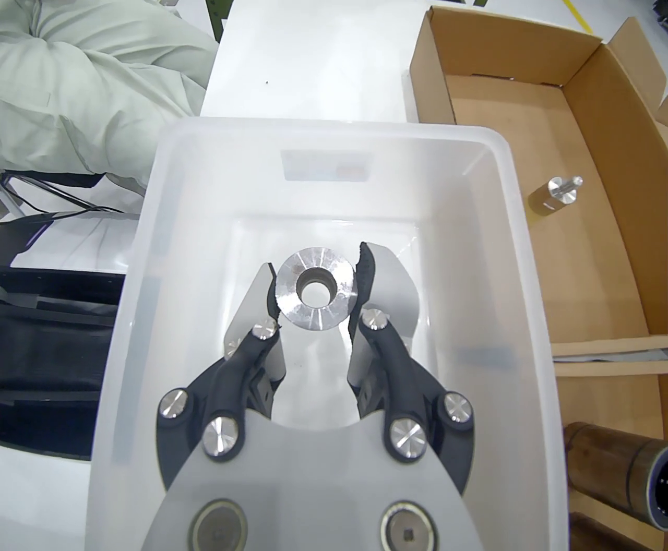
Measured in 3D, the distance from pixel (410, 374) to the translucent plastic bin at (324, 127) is 0.132 metres.
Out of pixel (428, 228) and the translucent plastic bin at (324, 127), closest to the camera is the translucent plastic bin at (324, 127).
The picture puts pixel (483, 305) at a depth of 0.142 metres.
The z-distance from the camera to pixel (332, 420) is 0.183 metres.
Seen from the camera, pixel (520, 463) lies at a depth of 0.106 metres.
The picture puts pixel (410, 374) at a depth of 0.072 metres.
